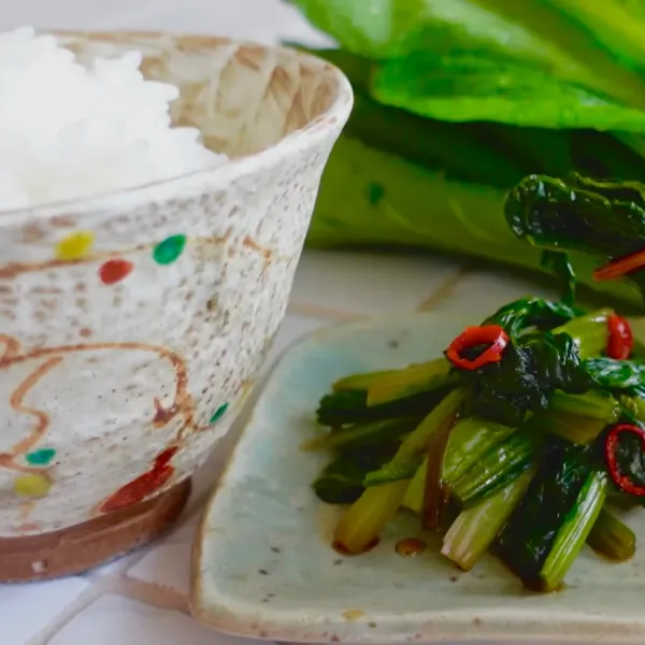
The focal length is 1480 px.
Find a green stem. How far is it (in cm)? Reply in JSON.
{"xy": [391, 493], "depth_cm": 26.7}
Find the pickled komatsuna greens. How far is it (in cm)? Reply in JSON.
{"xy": [510, 443], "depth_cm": 26.8}
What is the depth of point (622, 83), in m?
0.322
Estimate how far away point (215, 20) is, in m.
0.497
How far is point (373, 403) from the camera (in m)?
0.285
